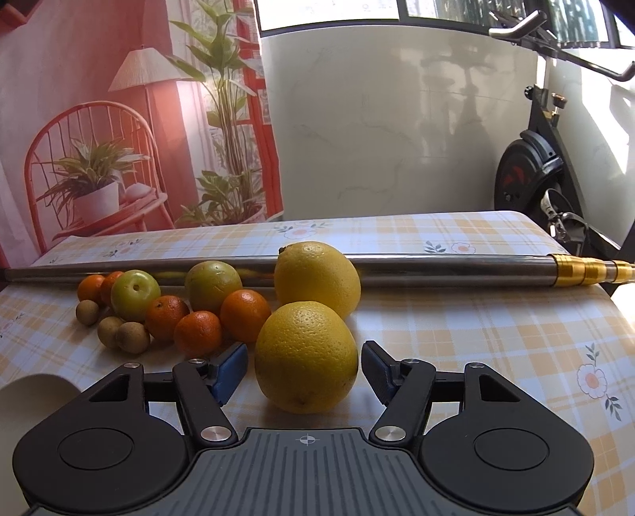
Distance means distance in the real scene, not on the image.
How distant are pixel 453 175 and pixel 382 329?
1256mm

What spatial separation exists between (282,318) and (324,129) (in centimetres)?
122.8

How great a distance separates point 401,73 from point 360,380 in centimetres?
127.1

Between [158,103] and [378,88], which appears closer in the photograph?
[158,103]

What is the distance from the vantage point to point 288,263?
0.628 feet

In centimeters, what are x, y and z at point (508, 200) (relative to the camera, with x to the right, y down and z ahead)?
(77.5, -29.4, 90.2)

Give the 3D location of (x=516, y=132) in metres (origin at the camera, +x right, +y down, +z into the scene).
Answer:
(0.971, -0.665, 0.974)

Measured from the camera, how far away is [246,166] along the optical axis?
1021mm

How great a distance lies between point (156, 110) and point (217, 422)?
36.07 inches

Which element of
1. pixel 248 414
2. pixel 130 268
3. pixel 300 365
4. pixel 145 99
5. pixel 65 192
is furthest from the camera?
pixel 145 99

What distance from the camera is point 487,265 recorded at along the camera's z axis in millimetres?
207

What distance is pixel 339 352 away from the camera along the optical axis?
0.382 ft

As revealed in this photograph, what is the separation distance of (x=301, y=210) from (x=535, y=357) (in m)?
1.285

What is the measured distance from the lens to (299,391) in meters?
0.113

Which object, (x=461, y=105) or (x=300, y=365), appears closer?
(x=300, y=365)

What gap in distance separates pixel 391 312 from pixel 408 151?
1.173 meters

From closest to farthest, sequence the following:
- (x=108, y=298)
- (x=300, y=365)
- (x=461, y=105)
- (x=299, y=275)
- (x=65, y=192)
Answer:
(x=300, y=365) < (x=299, y=275) < (x=108, y=298) < (x=65, y=192) < (x=461, y=105)

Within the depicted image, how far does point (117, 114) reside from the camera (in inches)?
23.74

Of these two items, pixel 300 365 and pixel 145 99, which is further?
pixel 145 99

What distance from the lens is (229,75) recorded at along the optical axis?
830mm

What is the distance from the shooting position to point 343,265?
0.622ft

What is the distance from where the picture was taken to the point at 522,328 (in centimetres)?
17.4

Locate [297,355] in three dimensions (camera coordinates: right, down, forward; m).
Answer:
(-0.003, 0.030, 0.113)
